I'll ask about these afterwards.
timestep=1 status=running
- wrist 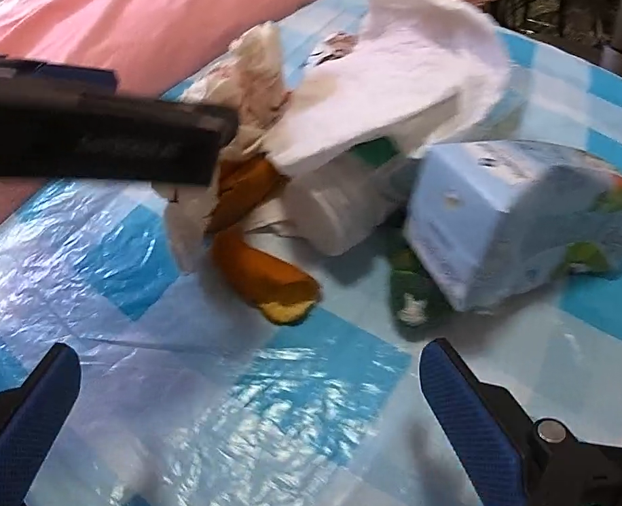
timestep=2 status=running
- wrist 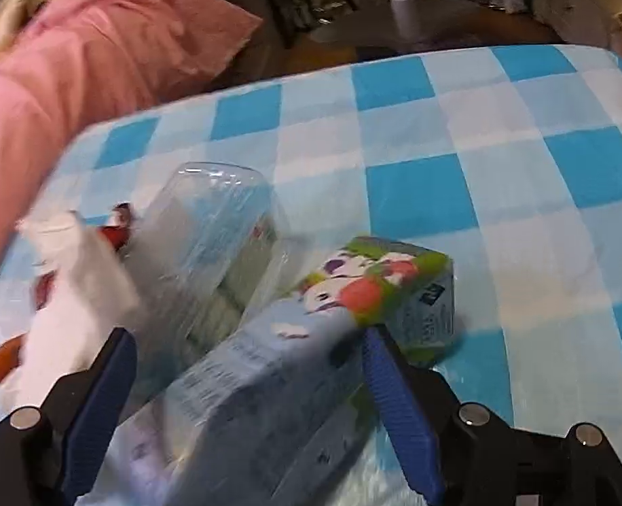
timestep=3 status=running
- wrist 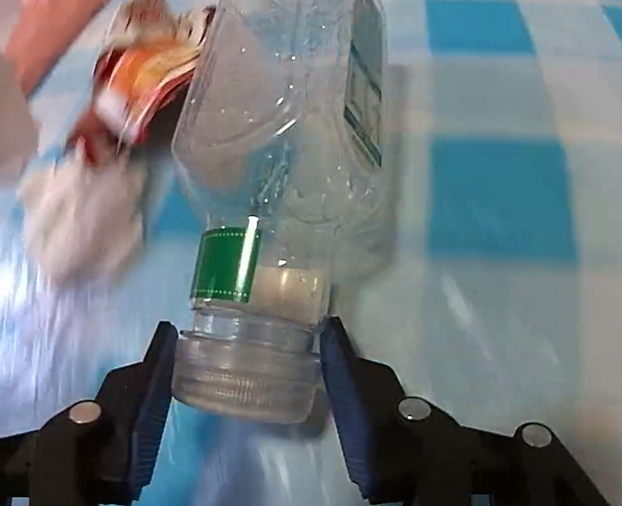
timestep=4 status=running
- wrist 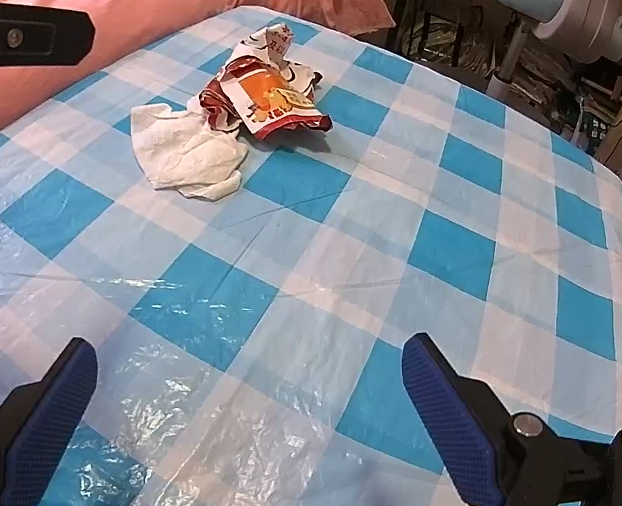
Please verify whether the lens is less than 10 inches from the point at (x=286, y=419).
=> Yes.
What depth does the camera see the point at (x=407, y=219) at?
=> 10.7 inches.
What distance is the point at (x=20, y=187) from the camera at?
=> 8.7 inches.
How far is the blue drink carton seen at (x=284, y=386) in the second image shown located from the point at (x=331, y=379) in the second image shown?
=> 0.7 inches.
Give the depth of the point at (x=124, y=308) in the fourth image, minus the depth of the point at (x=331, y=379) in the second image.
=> 2.5 inches.
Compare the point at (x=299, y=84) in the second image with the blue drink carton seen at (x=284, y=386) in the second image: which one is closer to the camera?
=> The blue drink carton seen at (x=284, y=386) in the second image.
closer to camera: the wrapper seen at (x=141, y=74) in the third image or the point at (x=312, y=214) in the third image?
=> The point at (x=312, y=214) in the third image.
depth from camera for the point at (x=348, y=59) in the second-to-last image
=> 4.8 inches.
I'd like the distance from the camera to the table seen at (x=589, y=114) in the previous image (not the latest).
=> 5.8 inches.
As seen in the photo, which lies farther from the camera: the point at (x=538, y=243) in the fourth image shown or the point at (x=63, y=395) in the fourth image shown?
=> The point at (x=538, y=243) in the fourth image shown.
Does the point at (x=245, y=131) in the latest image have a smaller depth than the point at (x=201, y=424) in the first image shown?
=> No.
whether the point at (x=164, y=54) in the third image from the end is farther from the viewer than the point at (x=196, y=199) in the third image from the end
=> Yes.
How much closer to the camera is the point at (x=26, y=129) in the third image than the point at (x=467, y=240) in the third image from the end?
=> 2.1 inches.
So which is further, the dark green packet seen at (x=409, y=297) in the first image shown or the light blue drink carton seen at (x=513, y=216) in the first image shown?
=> The dark green packet.
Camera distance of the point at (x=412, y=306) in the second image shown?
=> 5.6 inches.
